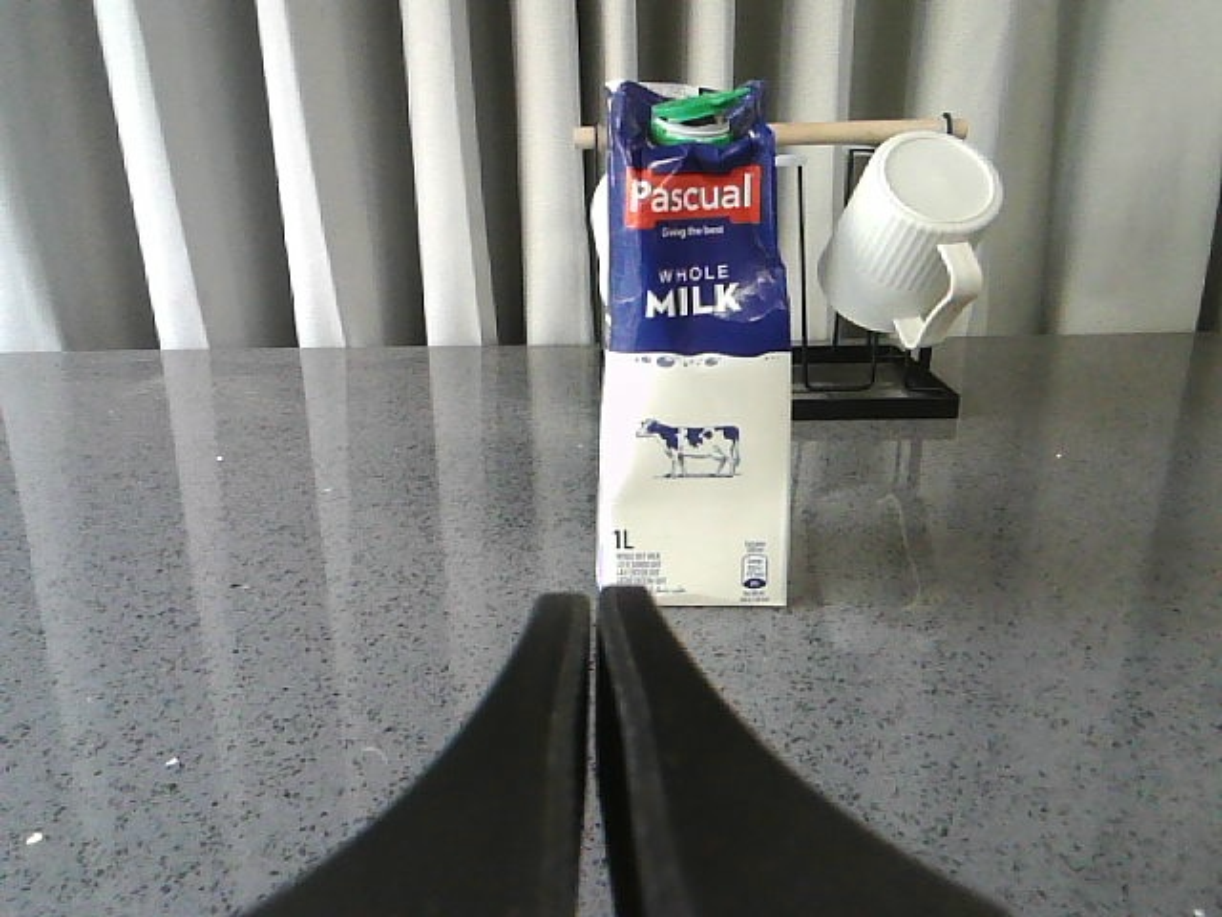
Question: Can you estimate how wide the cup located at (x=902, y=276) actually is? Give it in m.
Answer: 0.082 metres

